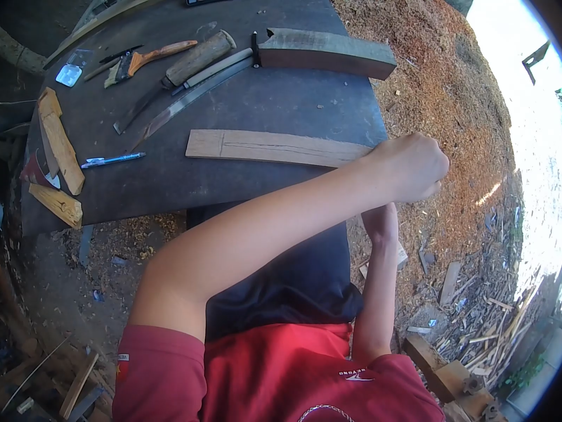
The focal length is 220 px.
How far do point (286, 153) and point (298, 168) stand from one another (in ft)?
0.08

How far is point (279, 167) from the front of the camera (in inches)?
9.81

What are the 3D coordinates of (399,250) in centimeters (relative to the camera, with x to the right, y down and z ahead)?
(59.2, 19.6, 94.7)

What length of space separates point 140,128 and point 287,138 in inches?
8.19

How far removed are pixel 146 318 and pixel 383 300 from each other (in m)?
0.41

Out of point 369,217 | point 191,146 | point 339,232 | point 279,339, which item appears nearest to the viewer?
point 191,146

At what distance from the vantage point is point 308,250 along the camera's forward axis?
0.38 metres

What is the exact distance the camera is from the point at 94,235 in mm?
905

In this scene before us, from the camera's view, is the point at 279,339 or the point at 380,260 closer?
the point at 279,339

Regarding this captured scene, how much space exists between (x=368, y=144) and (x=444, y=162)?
10.3 cm

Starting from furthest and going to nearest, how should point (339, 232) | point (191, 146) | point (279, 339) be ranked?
point (339, 232) → point (279, 339) → point (191, 146)

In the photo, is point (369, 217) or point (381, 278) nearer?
point (381, 278)

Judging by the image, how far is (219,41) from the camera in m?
0.21

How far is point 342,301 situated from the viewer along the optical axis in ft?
1.26

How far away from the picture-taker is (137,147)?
0.789 ft

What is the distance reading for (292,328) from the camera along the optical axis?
1.151 ft

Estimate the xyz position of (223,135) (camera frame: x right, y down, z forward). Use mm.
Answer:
(-67, -89, 238)

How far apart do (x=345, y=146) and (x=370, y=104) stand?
3.48 inches

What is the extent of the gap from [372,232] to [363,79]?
30.2 cm

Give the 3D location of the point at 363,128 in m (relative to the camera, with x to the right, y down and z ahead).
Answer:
(0.110, -0.108, 0.256)

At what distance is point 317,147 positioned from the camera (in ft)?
0.79

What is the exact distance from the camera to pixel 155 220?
3.074 feet
